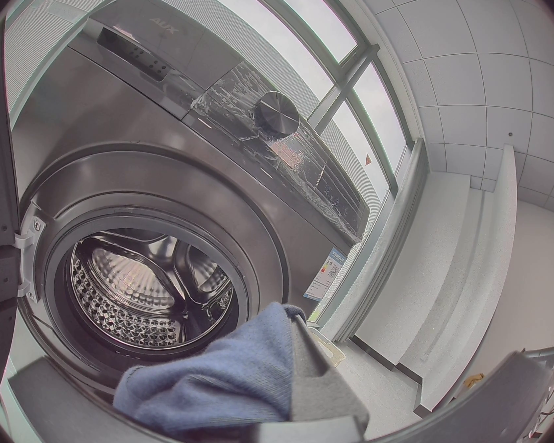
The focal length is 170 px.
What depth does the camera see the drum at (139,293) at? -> 0.389m
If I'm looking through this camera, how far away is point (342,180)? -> 0.290m
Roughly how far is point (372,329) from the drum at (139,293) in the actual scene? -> 2.355m
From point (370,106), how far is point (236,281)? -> 1.801m
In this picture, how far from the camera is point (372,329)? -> 1.724m
